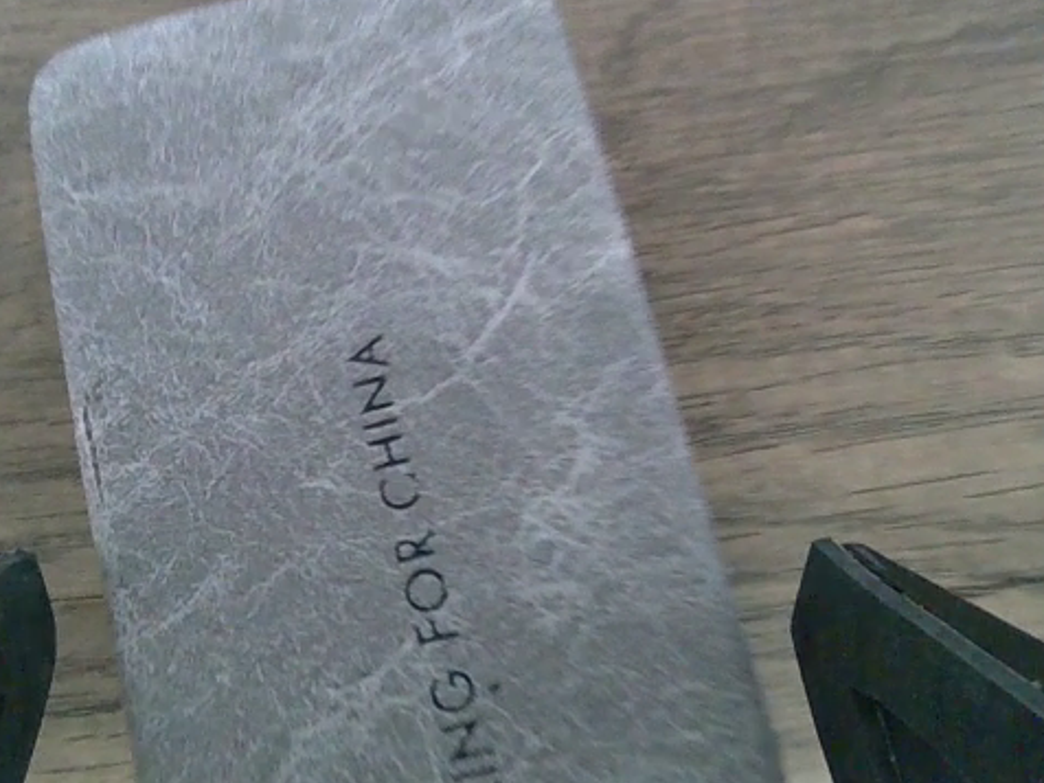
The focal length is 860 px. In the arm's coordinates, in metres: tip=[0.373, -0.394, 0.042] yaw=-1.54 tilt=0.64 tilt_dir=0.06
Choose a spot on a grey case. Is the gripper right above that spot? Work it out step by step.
Grey case: pixel (402, 531)
Going straight down, the gripper lands at: (424, 599)
Error right in the image ≈ -0.002 m
Error up in the image ≈ 0.007 m
Image right, in the arm's axes = (cos(yaw), sin(yaw)) = (cos(-1.54), sin(-1.54)) = (0.031, -1.000)
Image up, in the arm's axes = (-sin(yaw), cos(yaw)) = (1.000, 0.031)
Move = error right · image right + error up · image up = -0.002 · (0.031, -1.000) + 0.007 · (1.000, 0.031) = (0.007, 0.002) m
New position = tip + move = (0.373, -0.394) + (0.007, 0.002) = (0.380, -0.392) m
Distance to move = √(0.007² + 0.002²) = 0.007 m
Lined up (within 0.02 m)? 0.007 < 0.02, so yes
